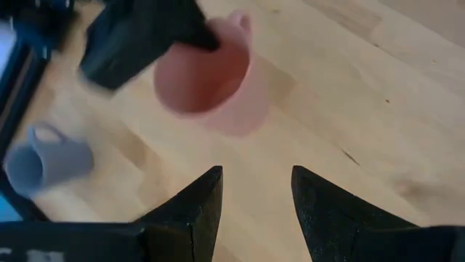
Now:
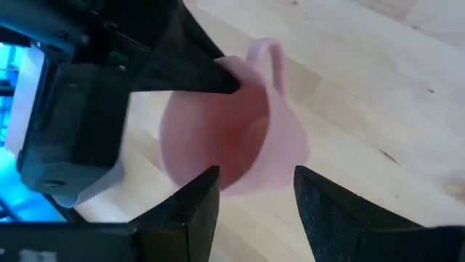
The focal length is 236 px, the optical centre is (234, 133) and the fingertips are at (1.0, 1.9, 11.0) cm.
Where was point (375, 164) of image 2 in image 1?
[338, 163]
